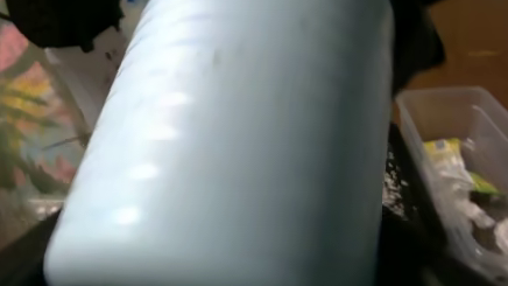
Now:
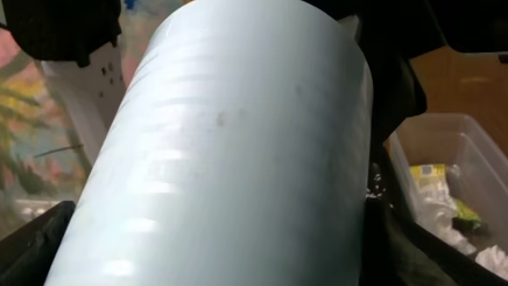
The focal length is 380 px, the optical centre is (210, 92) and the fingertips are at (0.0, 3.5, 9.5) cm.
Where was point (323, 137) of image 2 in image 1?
[333, 69]
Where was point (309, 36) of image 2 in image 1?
out of view
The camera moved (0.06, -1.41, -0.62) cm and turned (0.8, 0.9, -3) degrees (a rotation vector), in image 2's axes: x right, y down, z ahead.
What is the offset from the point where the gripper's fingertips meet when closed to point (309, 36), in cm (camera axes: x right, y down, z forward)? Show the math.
Match in image 1: out of view, so can't triangulate
Depth by eye ≈ 9.3 cm
Right of the camera = (x - centre x) · depth / focal length = (309 - 210) · 9.3 / 380 = 2.4 cm
Down from the camera = (y - centre y) · depth / focal length = (36 - 92) · 9.3 / 380 = -1.4 cm
From the fingertips = (right, down, depth) - fingertips = (2.4, -1.4, 9.3) - (0.0, 3.5, 9.5) = (2.4, -4.9, -0.2) cm
If I closed now, would that point be between the fingertips? no
